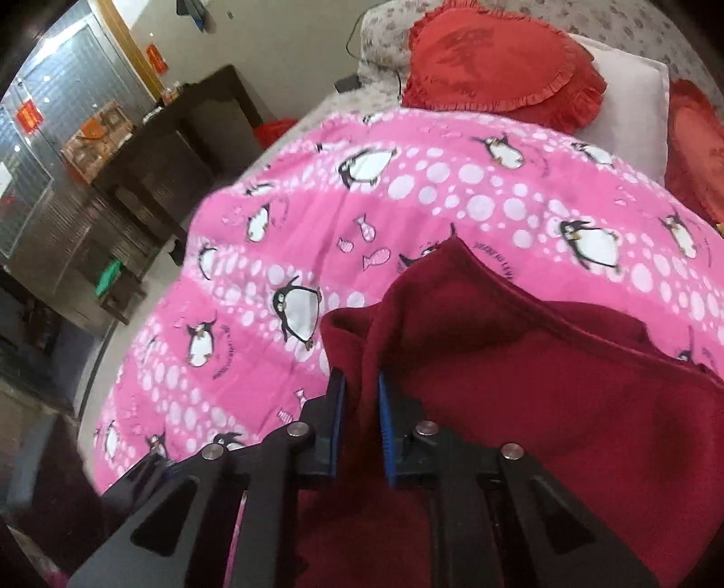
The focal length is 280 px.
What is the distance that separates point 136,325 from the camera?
4.312 feet

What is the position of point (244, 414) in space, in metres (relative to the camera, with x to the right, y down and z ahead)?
(-0.095, 0.089, 0.199)

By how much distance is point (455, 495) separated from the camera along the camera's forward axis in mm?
51

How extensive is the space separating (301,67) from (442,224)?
1.314m

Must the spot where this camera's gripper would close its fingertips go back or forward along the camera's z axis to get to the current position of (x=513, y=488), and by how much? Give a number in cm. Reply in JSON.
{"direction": "back", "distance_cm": 7.8}

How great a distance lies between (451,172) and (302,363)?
181 mm

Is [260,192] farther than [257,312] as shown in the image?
Yes

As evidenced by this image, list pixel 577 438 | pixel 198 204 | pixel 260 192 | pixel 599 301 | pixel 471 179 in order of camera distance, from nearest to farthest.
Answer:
pixel 577 438 → pixel 599 301 → pixel 471 179 → pixel 260 192 → pixel 198 204

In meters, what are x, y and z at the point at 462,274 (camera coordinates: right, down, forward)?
(0.044, -0.013, 0.117)

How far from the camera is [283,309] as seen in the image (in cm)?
21.4

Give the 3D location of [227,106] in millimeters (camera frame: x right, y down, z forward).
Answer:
(-805, -1178, 1203)

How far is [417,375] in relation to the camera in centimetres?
12.3

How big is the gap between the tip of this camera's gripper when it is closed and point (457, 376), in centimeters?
4.4

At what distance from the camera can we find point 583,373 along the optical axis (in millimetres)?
105

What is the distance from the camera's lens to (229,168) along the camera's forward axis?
1.813m

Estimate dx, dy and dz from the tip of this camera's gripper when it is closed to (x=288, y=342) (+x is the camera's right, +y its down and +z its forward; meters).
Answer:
(-0.058, -0.007, 0.079)

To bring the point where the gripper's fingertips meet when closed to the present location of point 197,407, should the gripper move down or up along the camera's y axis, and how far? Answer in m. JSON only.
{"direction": "down", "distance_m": 0.058}

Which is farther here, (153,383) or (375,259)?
(153,383)

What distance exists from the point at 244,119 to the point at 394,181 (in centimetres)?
164.9

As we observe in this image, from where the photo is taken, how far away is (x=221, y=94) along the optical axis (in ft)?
3.420

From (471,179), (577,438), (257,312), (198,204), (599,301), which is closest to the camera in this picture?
(577,438)

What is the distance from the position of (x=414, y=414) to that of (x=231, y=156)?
2.155m

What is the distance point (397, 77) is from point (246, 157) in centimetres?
144.3

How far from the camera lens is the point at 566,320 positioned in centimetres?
11.3

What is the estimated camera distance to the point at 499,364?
124 mm

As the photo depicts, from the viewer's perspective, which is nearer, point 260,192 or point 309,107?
point 260,192

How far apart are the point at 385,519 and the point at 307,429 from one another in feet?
0.267
